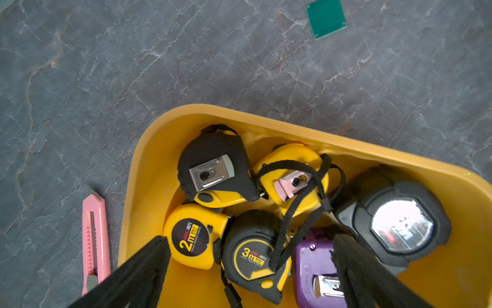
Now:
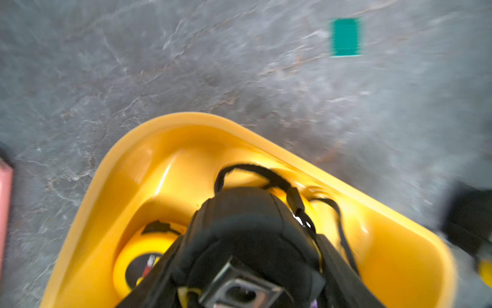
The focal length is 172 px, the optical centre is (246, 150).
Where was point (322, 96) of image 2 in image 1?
[317, 79]
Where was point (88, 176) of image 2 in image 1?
hidden
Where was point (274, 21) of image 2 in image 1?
[253, 32]
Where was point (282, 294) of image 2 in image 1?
moved
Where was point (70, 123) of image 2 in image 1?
[128, 160]
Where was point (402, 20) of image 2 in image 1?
out of view
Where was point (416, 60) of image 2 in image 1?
[421, 2]
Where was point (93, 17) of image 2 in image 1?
[127, 84]
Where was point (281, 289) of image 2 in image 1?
moved
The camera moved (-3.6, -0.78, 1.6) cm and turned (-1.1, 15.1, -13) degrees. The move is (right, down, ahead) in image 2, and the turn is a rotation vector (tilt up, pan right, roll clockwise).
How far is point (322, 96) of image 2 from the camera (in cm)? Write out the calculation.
Match in image 1: (317, 79)
Lens distortion: small
With the camera's turn undone = (317, 79) rotated by (1.1, -15.1, 13) degrees = (282, 93)
Disparity in x = 282 - 322 = -40 px
Pixels from centre = 282 - 246 = 36 px
Depth = (focal length × move right - pixels from centre × move ahead) / disparity = (172 × (-3.6) - 36 × 1.6) / (-40) = (-619.2 - 57.6) / (-40) = -676.8 / (-40) = 16.9 cm
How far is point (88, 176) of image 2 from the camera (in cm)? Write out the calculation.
Match in image 1: hidden, so can't triangulate
Depth ≈ 13.9 cm
